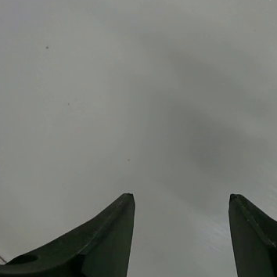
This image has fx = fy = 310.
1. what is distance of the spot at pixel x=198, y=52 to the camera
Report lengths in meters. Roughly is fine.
0.31
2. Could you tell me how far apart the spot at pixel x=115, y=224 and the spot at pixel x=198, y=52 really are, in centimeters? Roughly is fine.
24
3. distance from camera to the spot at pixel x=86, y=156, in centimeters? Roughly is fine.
37
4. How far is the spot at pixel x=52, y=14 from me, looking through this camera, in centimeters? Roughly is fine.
38
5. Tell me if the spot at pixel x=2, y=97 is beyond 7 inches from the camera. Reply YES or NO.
YES.
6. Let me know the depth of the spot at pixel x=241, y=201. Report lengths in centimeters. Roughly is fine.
12
